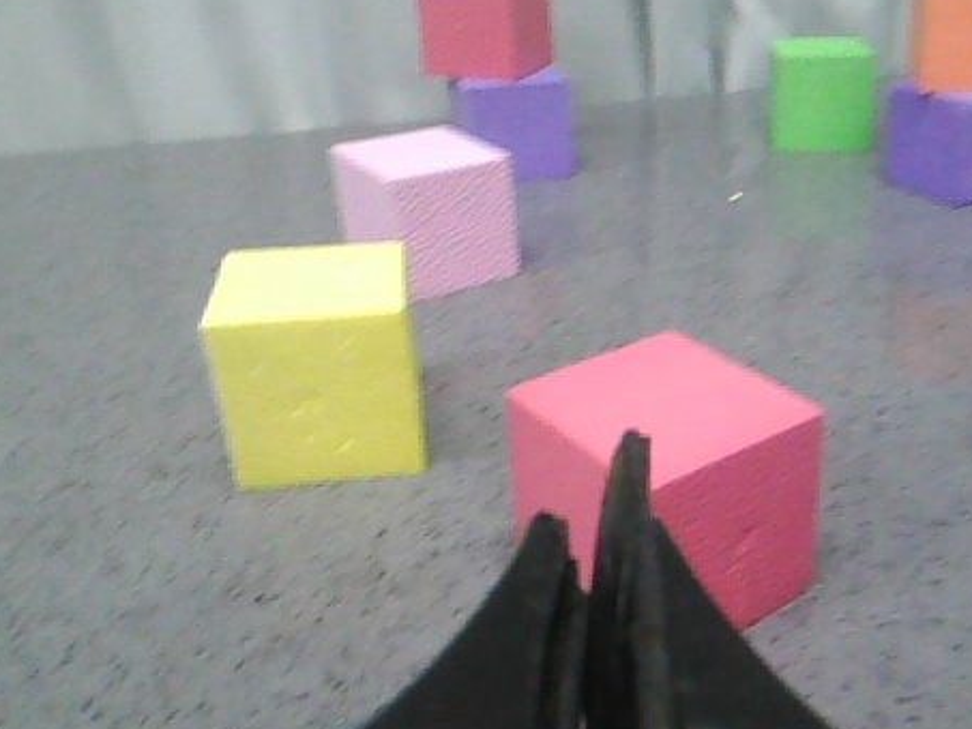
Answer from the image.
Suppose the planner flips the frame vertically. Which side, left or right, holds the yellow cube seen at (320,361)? Left
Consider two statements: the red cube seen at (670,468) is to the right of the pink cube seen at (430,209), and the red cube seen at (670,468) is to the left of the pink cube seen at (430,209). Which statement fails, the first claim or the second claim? The second claim
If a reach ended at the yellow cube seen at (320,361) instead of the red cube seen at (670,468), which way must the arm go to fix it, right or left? Right
